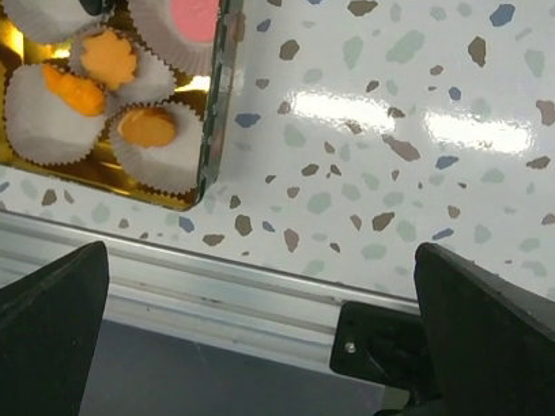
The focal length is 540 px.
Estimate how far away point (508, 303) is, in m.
0.098
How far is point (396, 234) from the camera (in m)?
0.414
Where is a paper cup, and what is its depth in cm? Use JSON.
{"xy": [46, 132], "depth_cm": 43.4}
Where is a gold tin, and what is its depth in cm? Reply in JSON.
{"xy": [7, 48], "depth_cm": 39.3}
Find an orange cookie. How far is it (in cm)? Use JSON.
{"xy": [147, 128], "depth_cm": 39.2}
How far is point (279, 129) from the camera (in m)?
0.403
